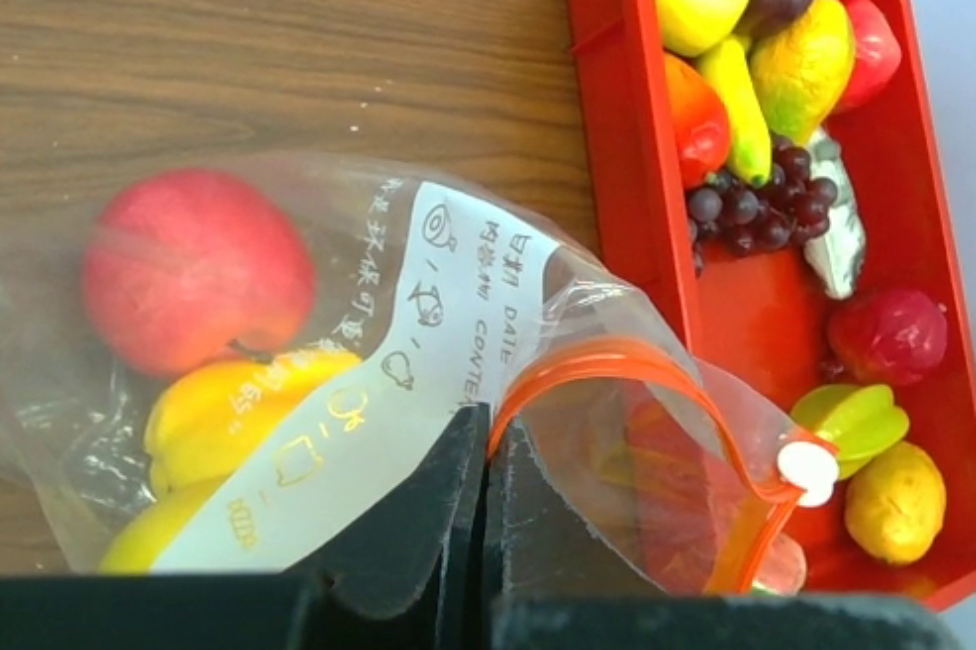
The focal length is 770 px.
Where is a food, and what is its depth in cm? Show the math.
Location: (889, 333)
Edge pixels: (886, 290), (886, 383)
Apparent size = 383 - 290 = 93 px
True size ≈ 6.3 cm
Distance = focal length * true size / apparent size = 770 * 6.3 / 93 = 52.2 cm
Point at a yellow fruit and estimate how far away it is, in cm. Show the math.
Location: (893, 508)
Edge pixels: (860, 545), (937, 468)
Apparent size = sqrt((937 - 860)^2 + (545 - 468)^2) = 109 px
True size ≈ 7.6 cm
Distance = focal length * true size / apparent size = 770 * 7.6 / 109 = 53.7 cm
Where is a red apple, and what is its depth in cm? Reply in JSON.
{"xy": [198, 274], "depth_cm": 26.7}
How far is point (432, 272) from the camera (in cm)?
18.3
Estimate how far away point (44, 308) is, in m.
0.280
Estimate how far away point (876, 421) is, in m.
0.505
